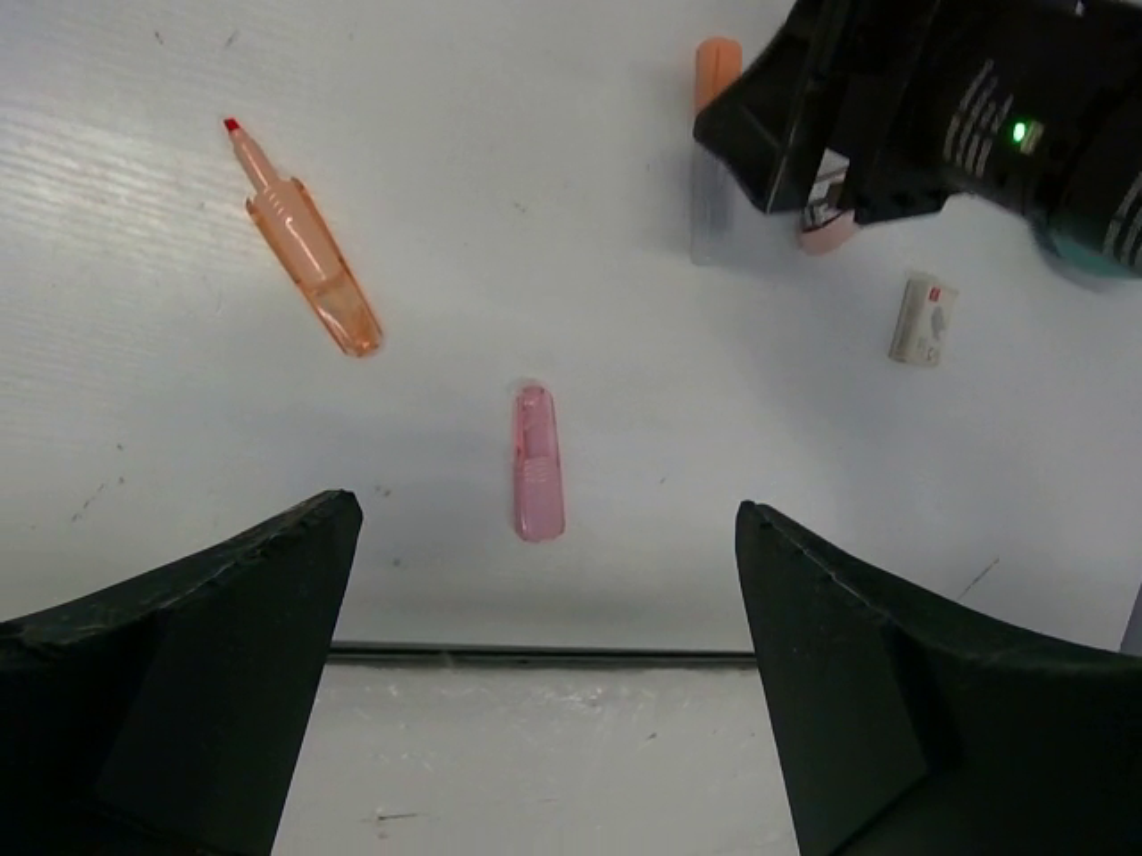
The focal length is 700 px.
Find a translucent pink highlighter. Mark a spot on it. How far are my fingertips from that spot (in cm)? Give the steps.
Where the fingertips would meet: at (542, 513), depth ≈ 14.9 cm
Translucent pink highlighter: at (536, 462), depth ≈ 37.9 cm
Forward = object depth − fingertip depth = 37.9 − 14.9 = 23.0 cm
Right of the fingertips ≈ -1.3 cm
Down from the fingertips ≈ -0.1 cm
Straight-line distance = √(forward² + right² + down²) = √(23.0² + (-1.3)² + (-0.1)²) = 23.0 cm
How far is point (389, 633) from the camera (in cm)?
37.8
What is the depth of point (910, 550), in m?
0.522
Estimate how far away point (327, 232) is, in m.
0.324
